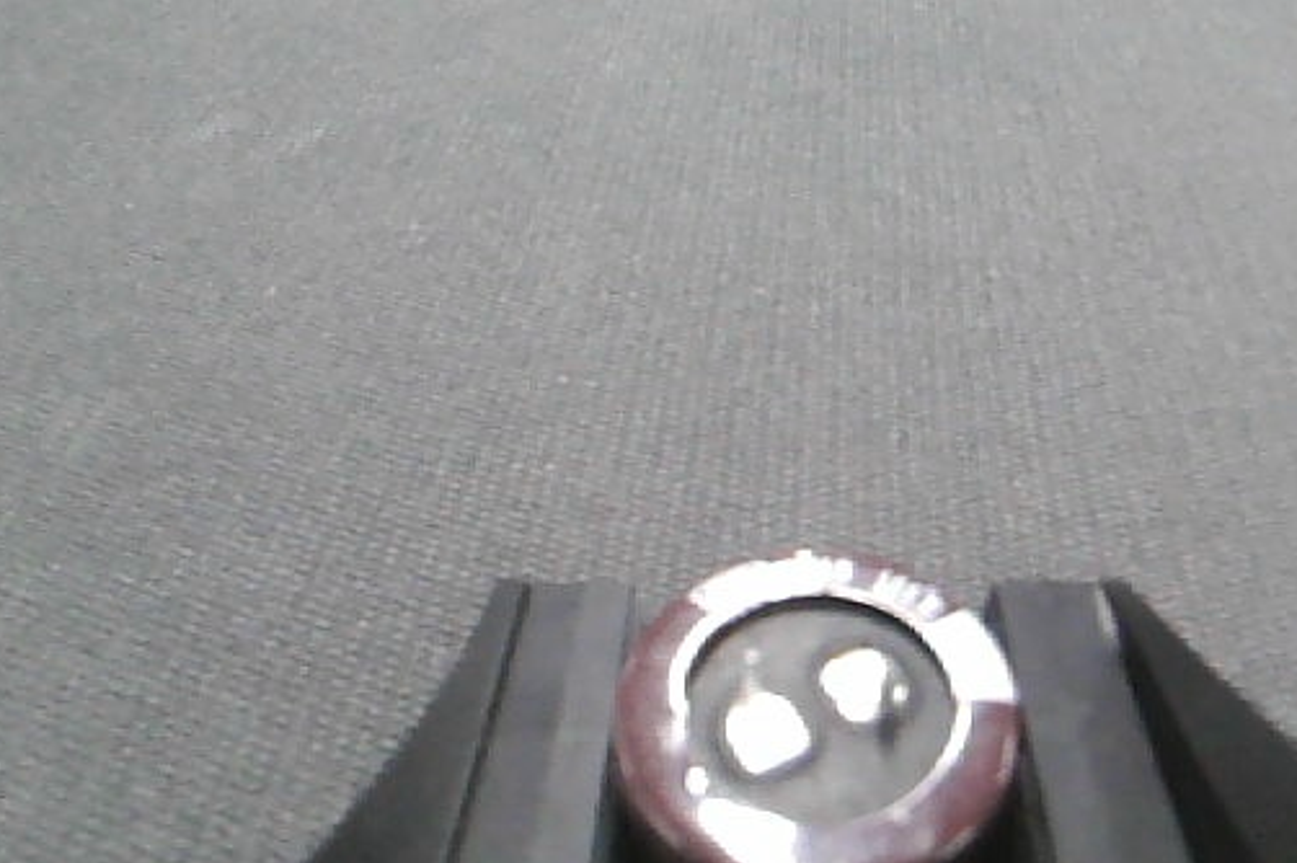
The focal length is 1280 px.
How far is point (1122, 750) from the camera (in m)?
0.092
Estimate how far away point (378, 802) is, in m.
0.084
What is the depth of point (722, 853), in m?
0.081
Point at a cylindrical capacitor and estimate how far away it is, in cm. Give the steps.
Pixel: (820, 711)
Endpoints: (616, 735), (1016, 735)
Span in the image = 1016 - 616 = 400 px
Physical span ≈ 2.8 cm
Depth = focal length × physical span / span in the image = 1280 × 2.8 / 400 = 9.0 cm
